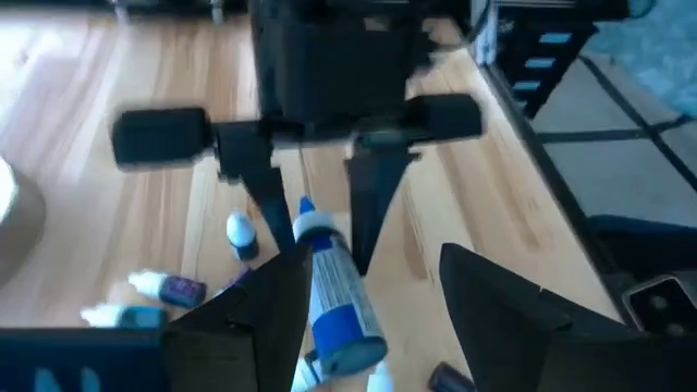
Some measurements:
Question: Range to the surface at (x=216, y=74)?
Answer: 0.387 metres

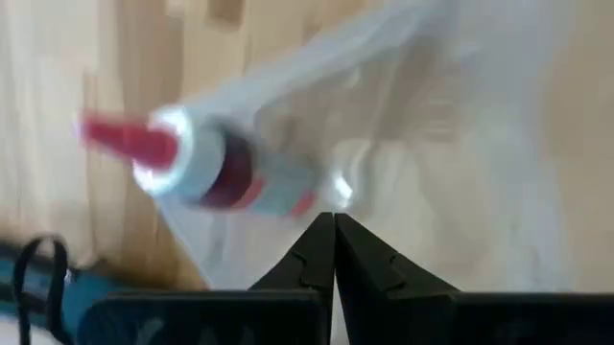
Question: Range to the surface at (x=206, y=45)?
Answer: 0.170 metres

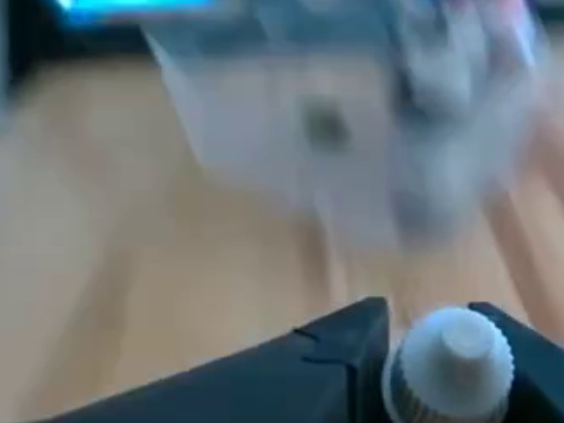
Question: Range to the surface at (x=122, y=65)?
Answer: 0.522 metres

